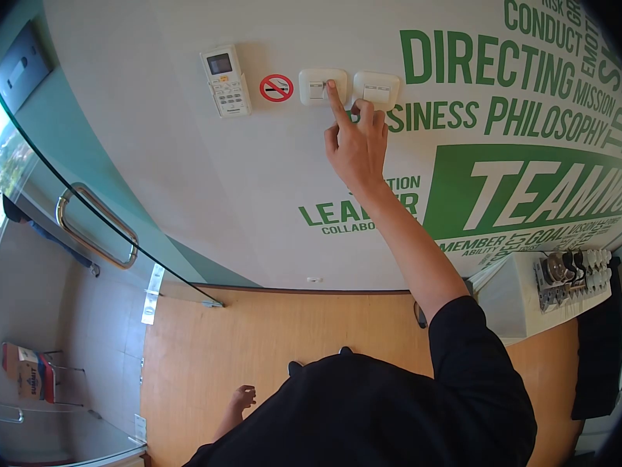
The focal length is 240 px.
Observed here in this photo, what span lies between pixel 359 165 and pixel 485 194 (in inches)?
20.39

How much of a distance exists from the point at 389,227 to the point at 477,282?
126.9cm

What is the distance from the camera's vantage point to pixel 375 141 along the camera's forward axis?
0.370 meters

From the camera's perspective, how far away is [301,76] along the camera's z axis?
0.343 m

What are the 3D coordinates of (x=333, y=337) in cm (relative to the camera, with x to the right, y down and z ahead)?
(15.5, 69.0, 148.5)

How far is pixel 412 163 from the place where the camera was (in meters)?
0.526

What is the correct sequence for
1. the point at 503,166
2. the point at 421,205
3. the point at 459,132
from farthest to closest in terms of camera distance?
the point at 421,205 > the point at 503,166 > the point at 459,132

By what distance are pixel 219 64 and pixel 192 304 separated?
5.454 ft

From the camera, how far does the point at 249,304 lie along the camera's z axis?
5.141ft

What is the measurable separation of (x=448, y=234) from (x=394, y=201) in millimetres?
599

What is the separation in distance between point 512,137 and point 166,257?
4.099ft

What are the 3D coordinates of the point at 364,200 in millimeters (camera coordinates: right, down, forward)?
(90, -55, 393)

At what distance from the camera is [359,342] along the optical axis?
143.8 centimetres

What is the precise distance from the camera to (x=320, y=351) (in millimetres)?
1421

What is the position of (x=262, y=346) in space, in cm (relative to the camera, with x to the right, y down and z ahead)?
(-31.9, 75.1, 144.7)

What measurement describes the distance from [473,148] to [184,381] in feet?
6.583

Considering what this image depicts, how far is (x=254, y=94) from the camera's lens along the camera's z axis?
1.211 ft

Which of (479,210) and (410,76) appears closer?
(410,76)

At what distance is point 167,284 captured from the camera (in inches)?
64.10

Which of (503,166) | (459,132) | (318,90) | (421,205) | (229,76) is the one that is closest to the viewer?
(229,76)

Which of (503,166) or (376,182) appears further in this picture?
(503,166)

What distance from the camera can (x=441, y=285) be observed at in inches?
13.06

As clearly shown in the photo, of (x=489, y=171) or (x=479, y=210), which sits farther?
(x=479, y=210)
